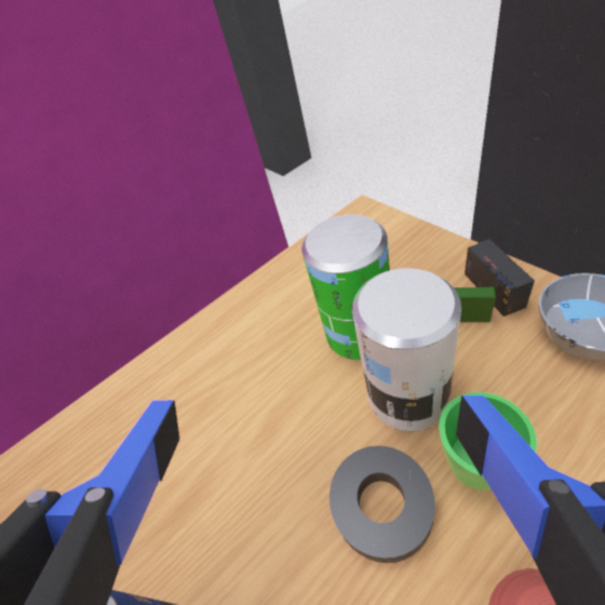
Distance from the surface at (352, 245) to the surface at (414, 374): 0.102 meters
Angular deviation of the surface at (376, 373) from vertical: 0 deg
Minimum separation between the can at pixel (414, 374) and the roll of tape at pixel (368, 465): 0.021 meters
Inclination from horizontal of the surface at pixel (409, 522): 0 deg
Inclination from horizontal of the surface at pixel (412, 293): 0 deg
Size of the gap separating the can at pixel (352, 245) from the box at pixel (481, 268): 0.093 meters
